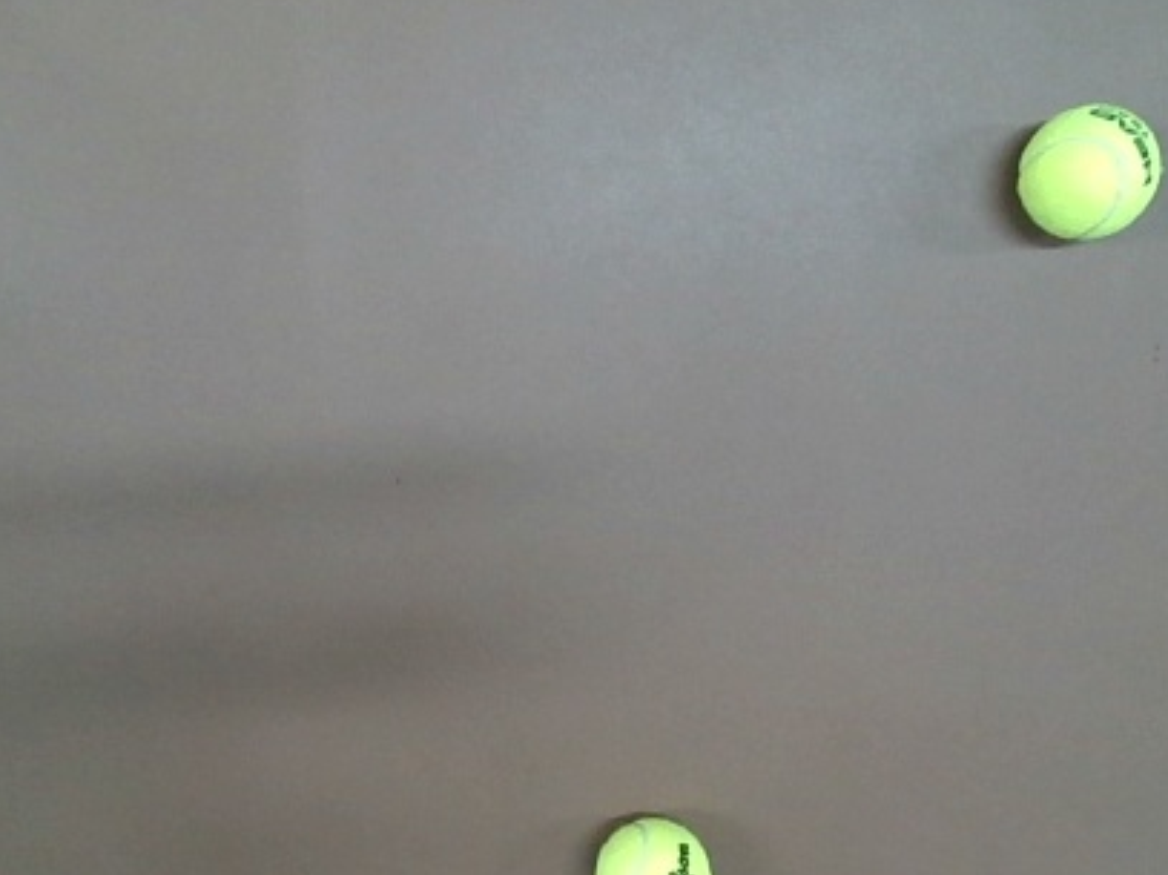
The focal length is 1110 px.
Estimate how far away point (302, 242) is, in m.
0.606
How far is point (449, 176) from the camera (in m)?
0.598
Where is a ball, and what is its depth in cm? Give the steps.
Position in the image: (1091, 167)
Edges: (1089, 104), (1089, 239)
Span in pixels = 239 - 104 = 135 px
Physical span: about 6.6 cm
Distance from the camera = focal length * physical span / span in pixels = 1110 * 6.6 / 135 = 54.3 cm
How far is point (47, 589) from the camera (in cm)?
64.8
